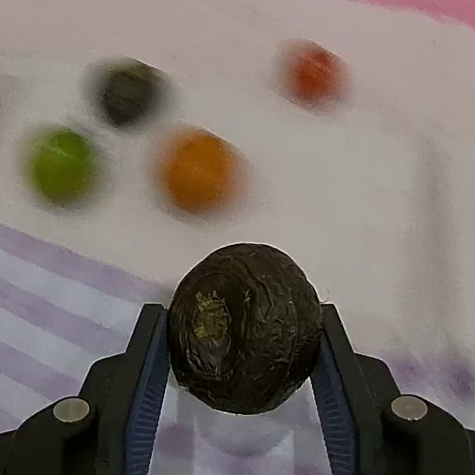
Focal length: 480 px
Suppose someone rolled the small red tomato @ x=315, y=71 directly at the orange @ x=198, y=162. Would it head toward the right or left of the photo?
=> left
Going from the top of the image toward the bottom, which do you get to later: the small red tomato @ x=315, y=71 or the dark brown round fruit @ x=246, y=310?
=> the dark brown round fruit
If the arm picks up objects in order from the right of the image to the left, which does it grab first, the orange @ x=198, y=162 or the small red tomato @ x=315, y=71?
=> the small red tomato
